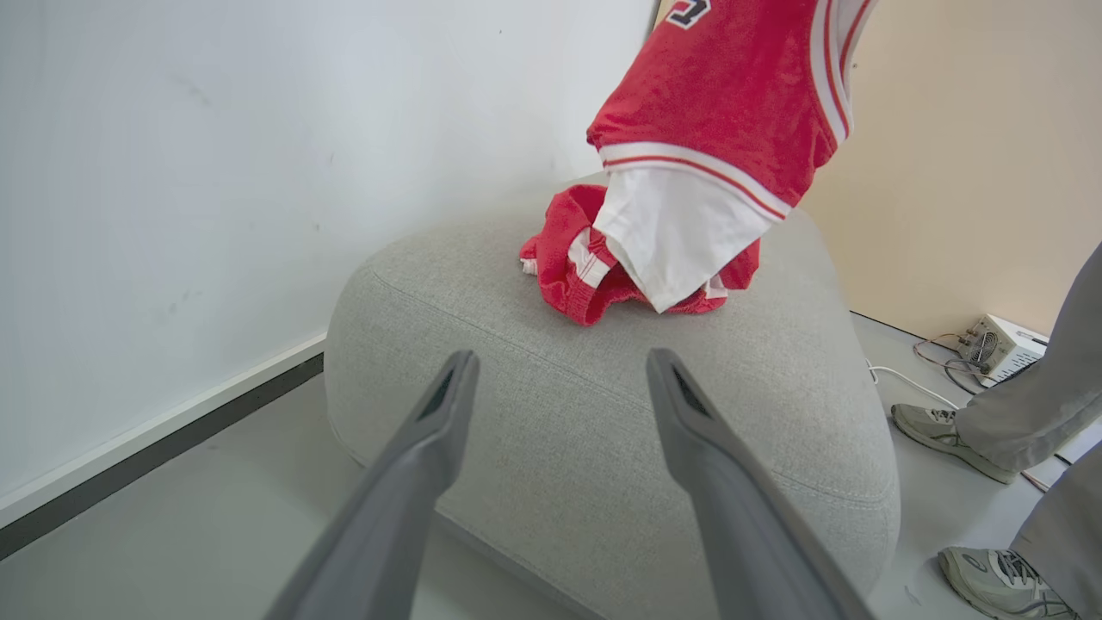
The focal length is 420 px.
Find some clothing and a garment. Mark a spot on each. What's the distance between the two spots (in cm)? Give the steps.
Clothing: pixel (725, 117), depth ≈ 27.6 cm
Garment: pixel (1023, 416), depth ≈ 77.4 cm
Difference across the image ≈ 86.5 cm
Depth difference = 77.4 − 27.6 = 49.8 cm
Distance = √(difference across the image² + depth difference²) = √(86.5² + 49.8²) = 99.8 cm
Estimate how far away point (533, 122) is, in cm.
101.1
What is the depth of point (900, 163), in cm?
122.0
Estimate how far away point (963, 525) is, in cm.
73.6
